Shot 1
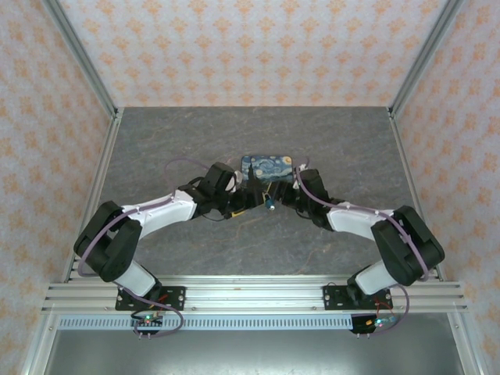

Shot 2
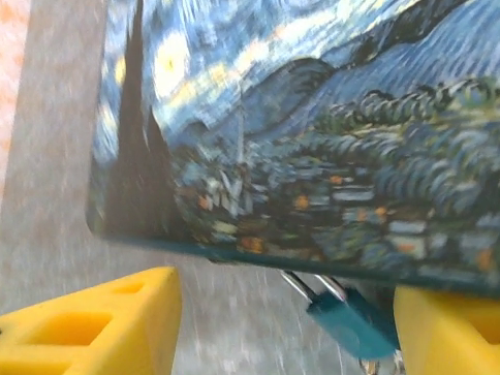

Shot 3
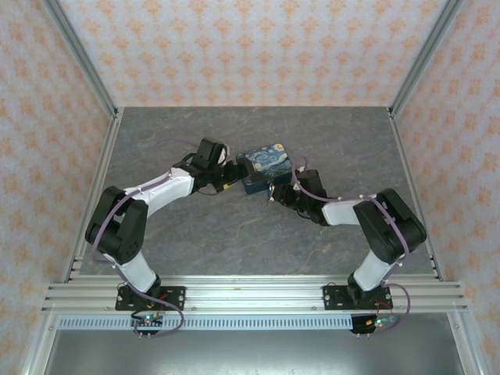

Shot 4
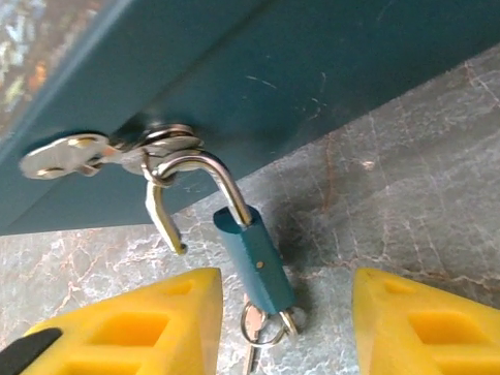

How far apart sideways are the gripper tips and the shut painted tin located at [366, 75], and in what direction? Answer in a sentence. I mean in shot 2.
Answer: The arm's lateral step to align the jaws with the shut painted tin located at [366, 75] is 0.016 meters to the right.
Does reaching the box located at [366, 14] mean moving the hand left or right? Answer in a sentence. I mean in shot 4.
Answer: To reach the box located at [366, 14], the hand has to go right.
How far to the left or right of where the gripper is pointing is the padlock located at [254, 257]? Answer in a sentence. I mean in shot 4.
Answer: Compared with the fingertips, the padlock located at [254, 257] sits off to the side by 0.009 meters to the left.
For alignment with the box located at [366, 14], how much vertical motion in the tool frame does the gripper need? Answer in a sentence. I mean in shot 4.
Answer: The vertical component of the box located at [366, 14]'s offset from the gripper axis, in the wrist image, is 0.061 meters up.
